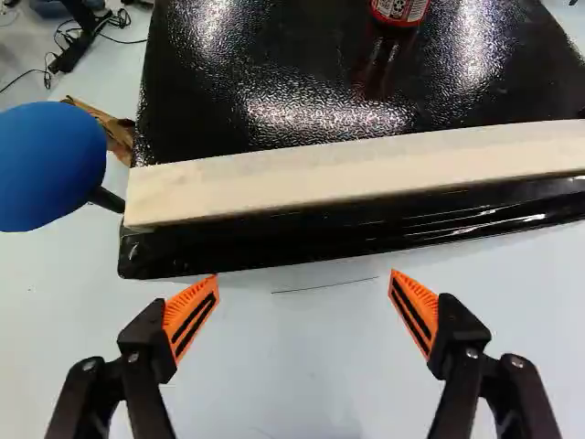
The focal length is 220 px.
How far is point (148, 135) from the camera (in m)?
0.186
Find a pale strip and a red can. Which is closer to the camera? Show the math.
Pale strip: pixel (332, 173), depth: about 17.3 cm
Red can: pixel (397, 13), depth: about 21.1 cm
Depths: 17.3 < 21.1
Closer: pale strip
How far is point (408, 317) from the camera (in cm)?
15.0
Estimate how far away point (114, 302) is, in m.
0.883
